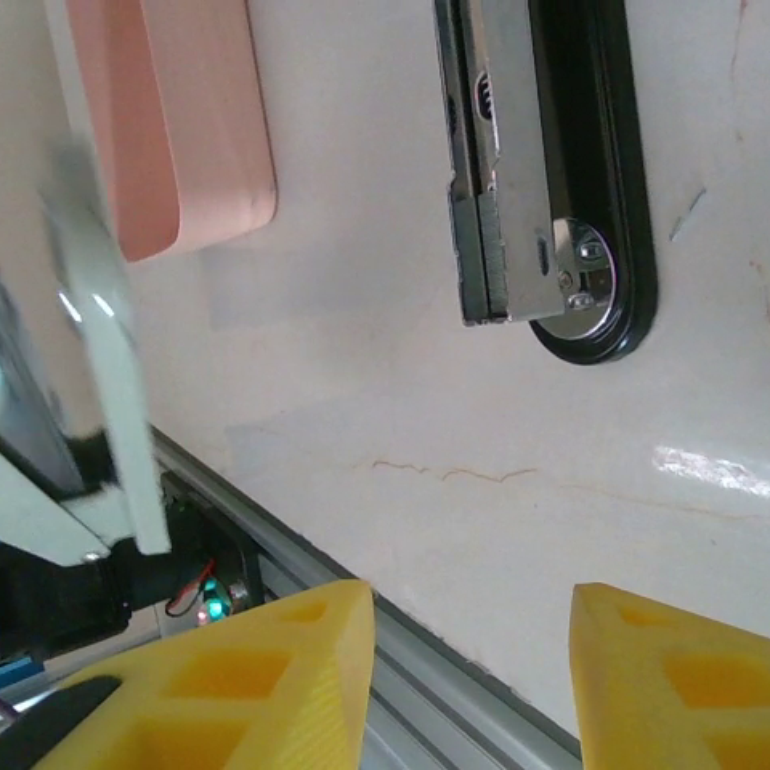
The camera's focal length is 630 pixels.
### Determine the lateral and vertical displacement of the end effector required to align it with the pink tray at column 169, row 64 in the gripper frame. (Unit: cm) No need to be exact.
12 to the left, 7 up

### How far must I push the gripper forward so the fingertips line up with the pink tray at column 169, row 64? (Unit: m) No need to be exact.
0.20

